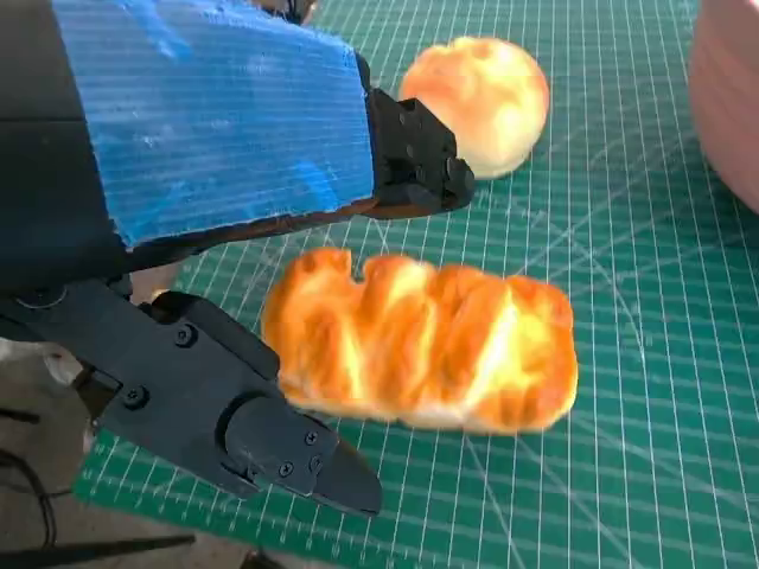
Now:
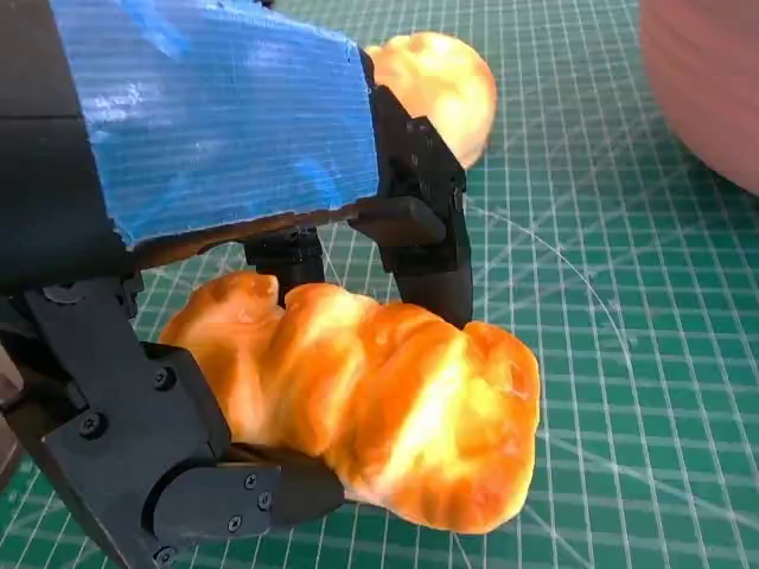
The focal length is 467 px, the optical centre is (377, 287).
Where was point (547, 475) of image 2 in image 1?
[567, 446]
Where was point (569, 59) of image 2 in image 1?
[616, 69]
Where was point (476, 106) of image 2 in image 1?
[531, 115]
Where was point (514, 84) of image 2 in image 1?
[561, 89]
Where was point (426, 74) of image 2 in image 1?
[490, 76]
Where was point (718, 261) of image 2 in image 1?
[729, 278]
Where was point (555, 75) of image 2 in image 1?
[601, 84]
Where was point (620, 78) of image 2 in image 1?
[662, 94]
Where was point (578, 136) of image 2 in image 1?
[617, 148]
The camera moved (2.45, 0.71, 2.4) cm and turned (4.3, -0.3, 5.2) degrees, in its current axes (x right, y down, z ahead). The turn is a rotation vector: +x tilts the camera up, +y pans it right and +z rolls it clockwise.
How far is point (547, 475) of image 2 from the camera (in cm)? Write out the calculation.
In image 1: (567, 446)
Lens distortion: small
With the camera's turn undone = (567, 446) rotated by (-4.3, 0.3, -5.2) degrees = (591, 468)
Shift in x = 591 - 547 = 44 px
Pixels from centre = 591 - 377 = 214 px
Depth = (focal length * move right - pixels from centre * move ahead) / shift = (467 * 2.45 - 214 * 2.4) / 44 = (1144.15 - 513.6) / 44 = 630.55 / 44 = 14.3 cm
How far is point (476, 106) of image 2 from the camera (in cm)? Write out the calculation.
In image 1: (531, 115)
Lens distortion: small
With the camera's turn undone = (531, 115) rotated by (-4.3, 0.3, -5.2) degrees = (515, 141)
Shift in x = 515 - 476 = 39 px
Pixels from centre = 515 - 377 = 138 px
Depth = (focal length * move right - pixels from centre * move ahead) / shift = (467 * 2.45 - 138 * 2.4) / 39 = (1144.15 - 331.2) / 39 = 812.95 / 39 = 20.8 cm
